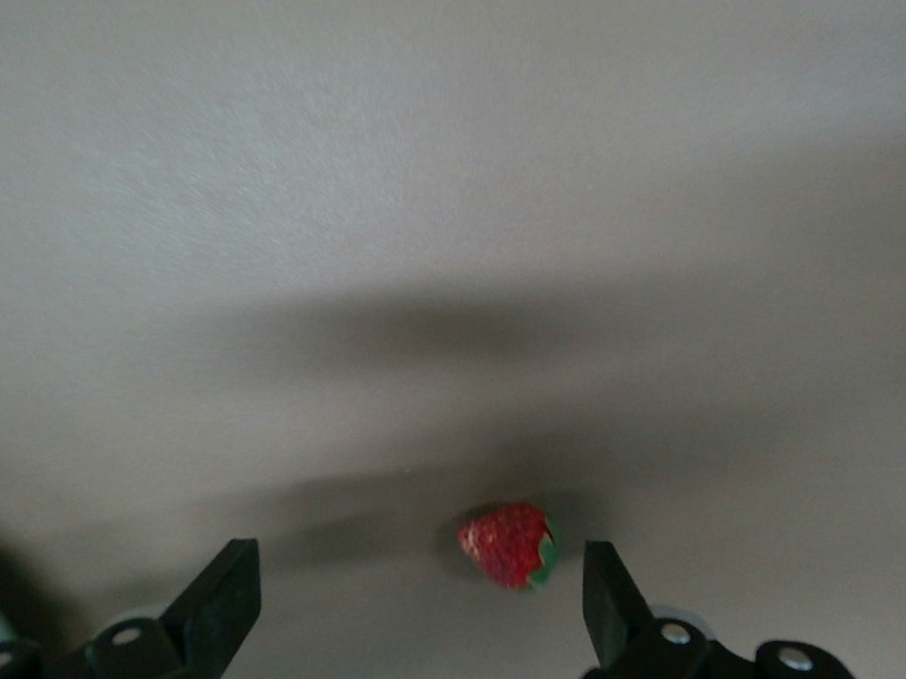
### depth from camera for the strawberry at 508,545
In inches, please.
The strawberry at 508,545 is at a depth of 8.0 inches.

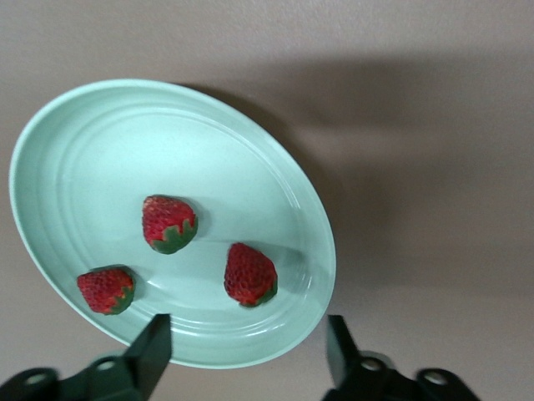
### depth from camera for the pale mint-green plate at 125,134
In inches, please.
The pale mint-green plate at 125,134 is at a depth of 7.2 inches.

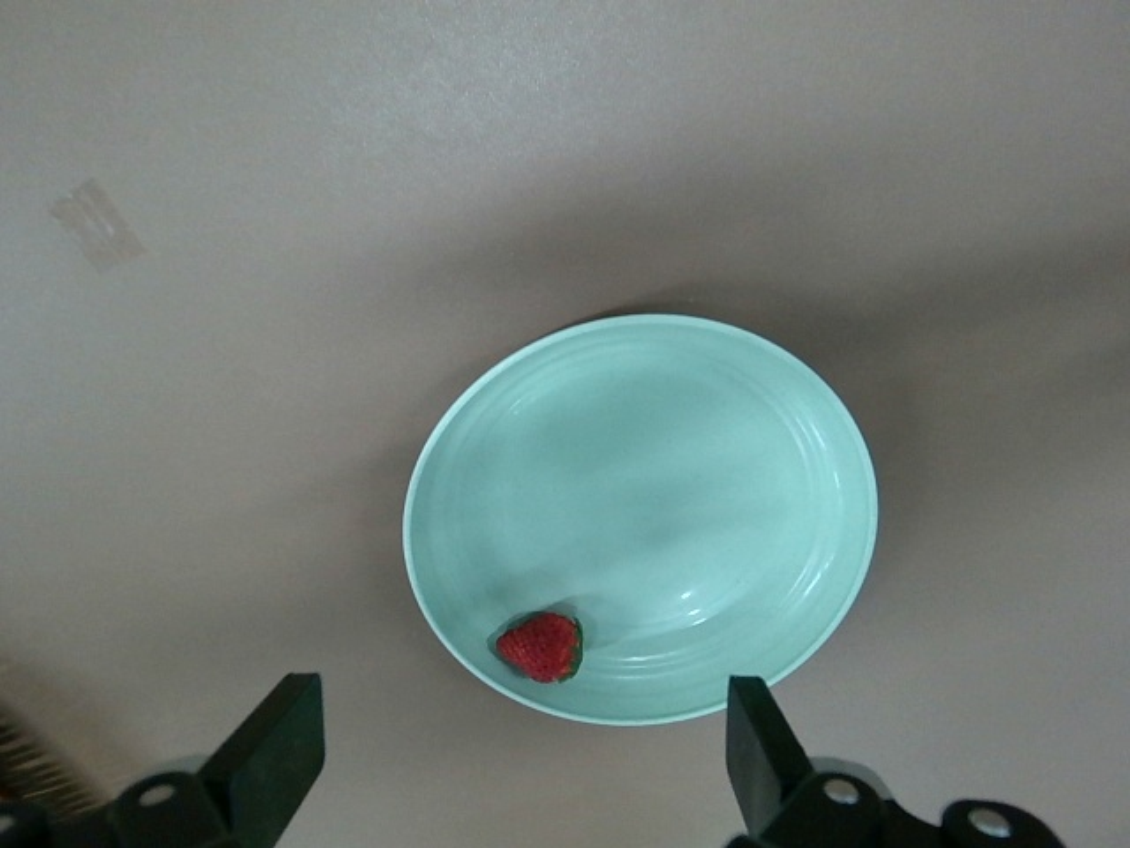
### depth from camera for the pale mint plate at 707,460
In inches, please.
The pale mint plate at 707,460 is at a depth of 11.6 inches.

